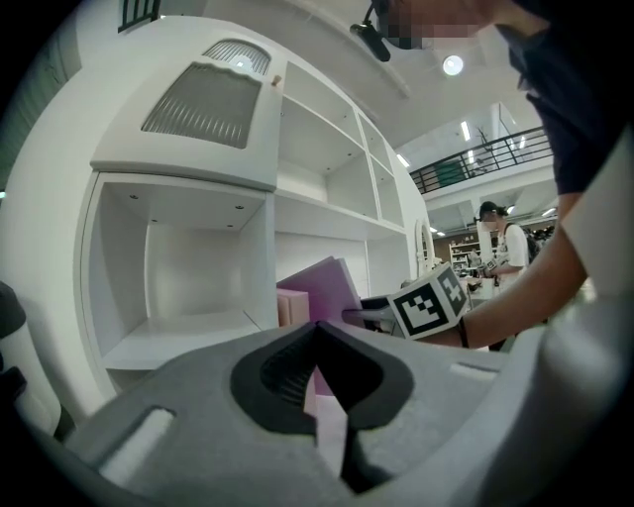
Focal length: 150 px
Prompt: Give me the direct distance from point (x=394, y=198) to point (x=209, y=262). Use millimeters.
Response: 862 mm or so.

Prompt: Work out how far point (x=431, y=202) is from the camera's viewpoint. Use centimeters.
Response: The depth is 325.8 cm.

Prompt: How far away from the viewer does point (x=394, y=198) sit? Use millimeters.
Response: Roughly 716 mm from the viewpoint.

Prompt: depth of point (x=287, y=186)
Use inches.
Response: 22.3 in or so.

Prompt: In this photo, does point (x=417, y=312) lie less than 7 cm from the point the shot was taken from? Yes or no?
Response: no

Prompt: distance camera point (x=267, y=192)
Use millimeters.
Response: Maybe 239 mm.

